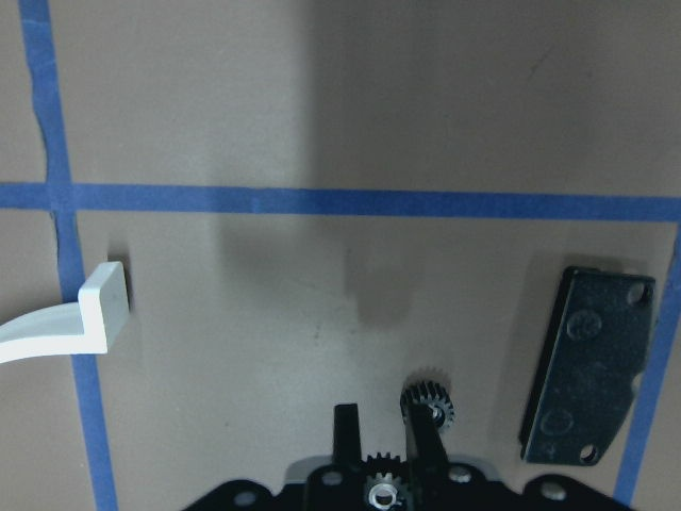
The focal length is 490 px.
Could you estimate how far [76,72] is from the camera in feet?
0.550

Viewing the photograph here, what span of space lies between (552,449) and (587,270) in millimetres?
81

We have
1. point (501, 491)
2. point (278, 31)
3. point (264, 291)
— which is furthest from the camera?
point (264, 291)

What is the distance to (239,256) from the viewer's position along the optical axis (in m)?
0.190

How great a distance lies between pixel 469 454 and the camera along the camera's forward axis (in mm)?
224

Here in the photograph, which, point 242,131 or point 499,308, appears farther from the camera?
point 499,308

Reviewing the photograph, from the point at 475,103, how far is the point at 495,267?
2.51 inches

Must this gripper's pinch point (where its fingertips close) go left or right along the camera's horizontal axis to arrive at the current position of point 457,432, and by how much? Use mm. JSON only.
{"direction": "right", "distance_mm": 38}

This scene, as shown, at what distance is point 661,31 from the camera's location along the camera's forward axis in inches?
6.77

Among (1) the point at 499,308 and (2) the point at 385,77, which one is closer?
(2) the point at 385,77

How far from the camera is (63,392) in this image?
20.5 cm

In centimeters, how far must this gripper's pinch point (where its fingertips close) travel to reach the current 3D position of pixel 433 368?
5.7

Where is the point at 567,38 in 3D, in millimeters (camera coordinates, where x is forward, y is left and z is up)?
(171, -78, 76)

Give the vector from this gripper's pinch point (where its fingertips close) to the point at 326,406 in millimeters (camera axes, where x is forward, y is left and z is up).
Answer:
(53, 20, -7)

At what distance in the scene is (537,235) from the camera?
0.193 m

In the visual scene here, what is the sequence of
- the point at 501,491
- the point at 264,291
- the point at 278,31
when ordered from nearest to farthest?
the point at 501,491, the point at 278,31, the point at 264,291

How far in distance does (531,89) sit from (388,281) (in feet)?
0.287

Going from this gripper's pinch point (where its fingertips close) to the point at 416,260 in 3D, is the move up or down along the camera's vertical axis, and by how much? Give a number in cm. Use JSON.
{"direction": "up", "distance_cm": 5.6}

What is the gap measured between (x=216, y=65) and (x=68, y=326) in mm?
106

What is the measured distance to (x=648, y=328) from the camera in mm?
199

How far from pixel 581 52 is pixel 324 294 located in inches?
5.05

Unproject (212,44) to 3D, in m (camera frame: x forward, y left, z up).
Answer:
(0.167, 0.044, 0.072)

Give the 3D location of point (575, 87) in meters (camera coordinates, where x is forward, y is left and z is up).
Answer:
(0.177, -0.083, 0.061)

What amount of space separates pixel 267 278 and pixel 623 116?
5.74 inches

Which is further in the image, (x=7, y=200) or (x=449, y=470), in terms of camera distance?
(x=7, y=200)

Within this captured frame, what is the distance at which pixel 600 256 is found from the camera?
197mm

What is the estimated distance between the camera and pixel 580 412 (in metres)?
0.208
